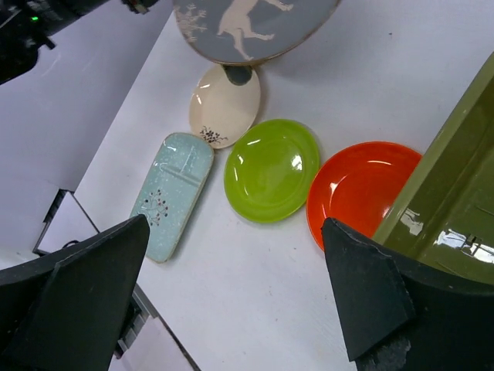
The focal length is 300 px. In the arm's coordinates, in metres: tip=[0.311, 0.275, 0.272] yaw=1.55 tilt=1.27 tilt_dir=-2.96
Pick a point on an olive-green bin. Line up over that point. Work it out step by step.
Olive-green bin: pixel (455, 193)
Going straight down, the gripper lands at: (357, 264)
Gap right in the picture ≈ 0.107 m
Gap up in the picture ≈ 0.057 m
Picture right, in the arm's axes = (cos(yaw), sin(yaw)) = (cos(1.55), sin(1.55)) = (0.021, 1.000)
Picture up, in the arm's axes = (-sin(yaw), cos(yaw)) = (-1.000, 0.021)
Move = gap right × picture right + gap up × picture up = 0.107 × (0.021, 1.000) + 0.057 × (-1.000, 0.021) = (-0.055, 0.108) m
Target = tip + move = (0.311, 0.275) + (-0.055, 0.108) = (0.256, 0.383) m
Length of the move = √((-0.055)² + 0.108²) = 0.121 m
Lined up before moving (within 0.02 m)? 0.121 ≥ 0.02, so no
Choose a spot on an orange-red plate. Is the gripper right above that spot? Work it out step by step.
Orange-red plate: pixel (359, 189)
Going straight down, the gripper lands at: (357, 264)
Gap right in the picture ≈ 0.014 m
Gap up in the picture ≈ 0.087 m
Picture right, in the arm's axes = (cos(yaw), sin(yaw)) = (cos(1.55), sin(1.55)) = (0.021, 1.000)
Picture up, in the arm's axes = (-sin(yaw), cos(yaw)) = (-1.000, 0.021)
Move = gap right × picture right + gap up × picture up = 0.014 × (0.021, 1.000) + 0.087 × (-1.000, 0.021) = (-0.087, 0.016) m
Target = tip + move = (0.311, 0.275) + (-0.087, 0.016) = (0.224, 0.291) m
Length of the move = √((-0.087)² + 0.016²) = 0.088 m
Lined up (within 0.02 m)? 0.088 ≥ 0.02, so no
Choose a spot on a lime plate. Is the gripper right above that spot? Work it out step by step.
Lime plate: pixel (270, 170)
Going straight down, the gripper lands at: (357, 264)
Gap right in the picture ≈ -0.106 m
Gap up in the picture ≈ 0.137 m
Picture right, in the arm's axes = (cos(yaw), sin(yaw)) = (cos(1.55), sin(1.55)) = (0.021, 1.000)
Picture up, in the arm's axes = (-sin(yaw), cos(yaw)) = (-1.000, 0.021)
Move = gap right × picture right + gap up × picture up = -0.106 × (0.021, 1.000) + 0.137 × (-1.000, 0.021) = (-0.139, -0.103) m
Target = tip + move = (0.311, 0.275) + (-0.139, -0.103) = (0.172, 0.172) m
Length of the move = √((-0.139)² + (-0.103)²) = 0.173 m
Lined up (within 0.02 m)? 0.173 ≥ 0.02, so no
